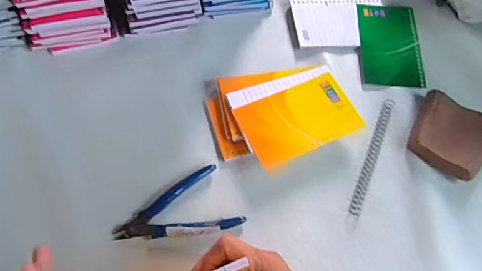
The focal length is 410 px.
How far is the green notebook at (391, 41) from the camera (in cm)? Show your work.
Edge pixels: (391, 6), (391, 86)
Actual span across the view ≈ 10.4 cm
Apparent span = 86 - 6 = 80 px
Depth = focal length × actual span / apparent span = 410 × 10.4 / 80 = 53.3 cm
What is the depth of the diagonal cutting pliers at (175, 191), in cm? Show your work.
Edge pixels: (112, 230), (213, 171)
Actual span across the view ≈ 11.7 cm
Apparent span = √((213 - 112)² + (230 - 171)²) = 117 px
Depth = focal length × actual span / apparent span = 410 × 11.7 / 117 = 41.0 cm
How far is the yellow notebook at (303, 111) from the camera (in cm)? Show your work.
Edge pixels: (241, 131), (340, 86)
Actual span across the view ≈ 12.2 cm
Apparent span = √((340 - 241)² + (131 - 86)²) = 109 px
Depth = focal length × actual span / apparent span = 410 × 12.2 / 109 = 45.9 cm
